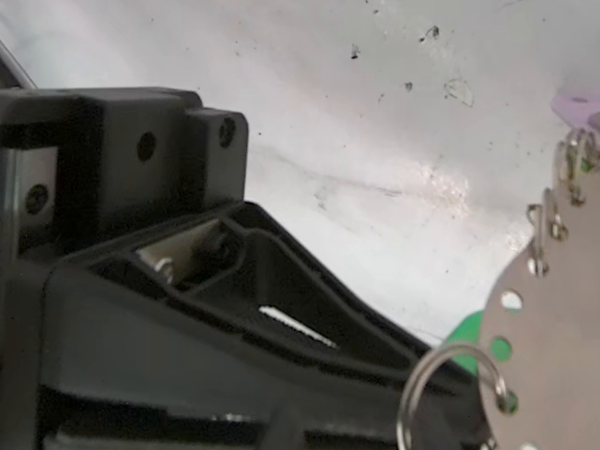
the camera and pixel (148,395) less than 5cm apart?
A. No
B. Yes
A
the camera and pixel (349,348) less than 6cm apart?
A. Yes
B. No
B
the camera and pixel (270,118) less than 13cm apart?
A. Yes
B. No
B
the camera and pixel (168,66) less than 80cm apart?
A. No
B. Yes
B
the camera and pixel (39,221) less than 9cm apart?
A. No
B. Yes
A
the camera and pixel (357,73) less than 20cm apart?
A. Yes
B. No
B
